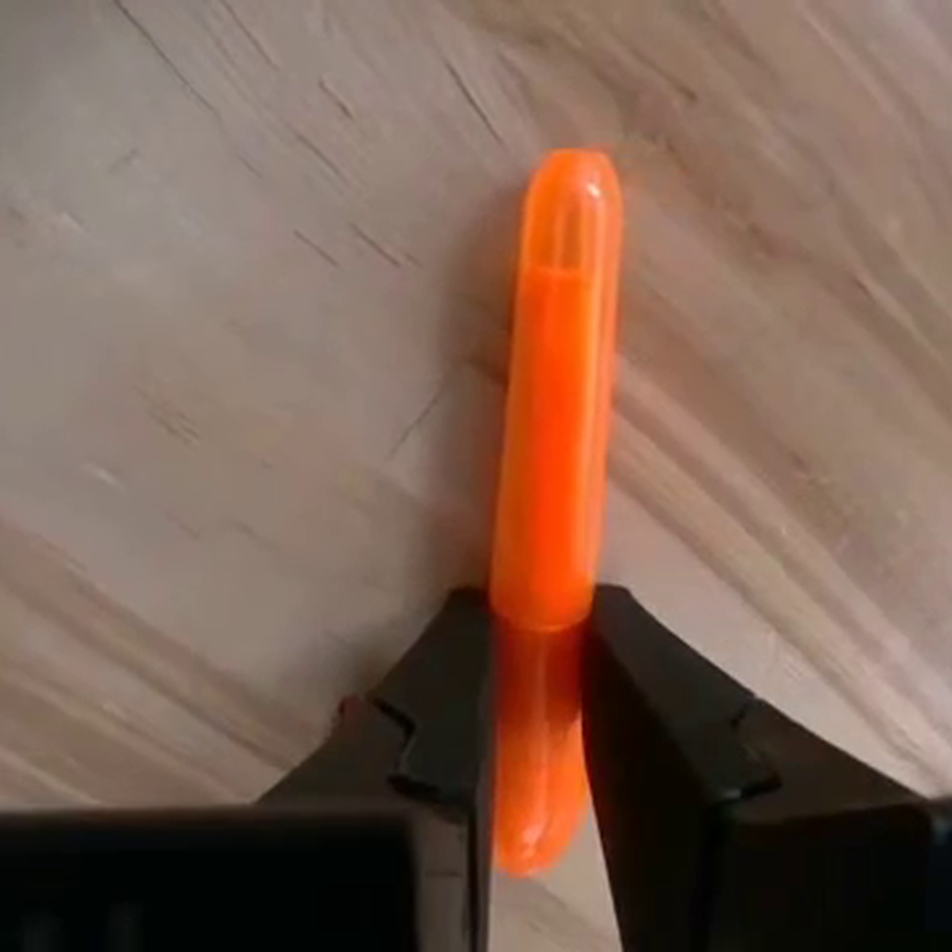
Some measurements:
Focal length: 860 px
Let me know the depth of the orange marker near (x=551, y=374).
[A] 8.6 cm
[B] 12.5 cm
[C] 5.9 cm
A
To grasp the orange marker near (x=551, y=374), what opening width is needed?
1.2 cm
